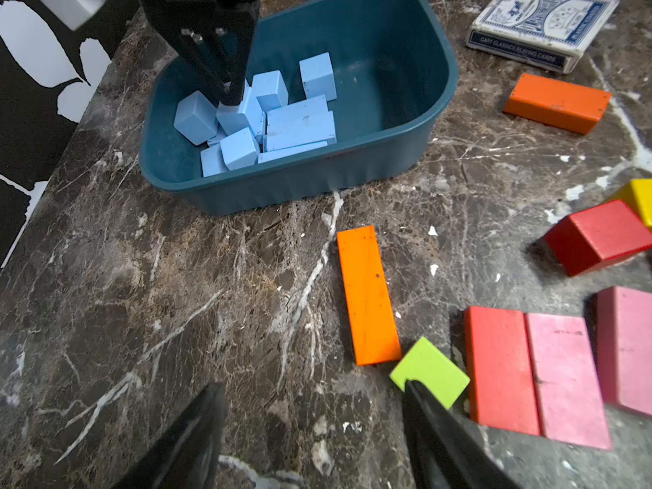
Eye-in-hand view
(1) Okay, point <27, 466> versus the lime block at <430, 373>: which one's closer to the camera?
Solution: The lime block at <430, 373> is the nearer one.
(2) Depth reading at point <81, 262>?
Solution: About 26.6 centimeters.
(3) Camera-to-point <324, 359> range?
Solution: I'd estimate 19.5 centimeters.
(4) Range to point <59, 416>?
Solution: It's roughly 21.2 centimeters from the lens.
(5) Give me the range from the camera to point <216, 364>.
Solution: Close to 20.6 centimeters.
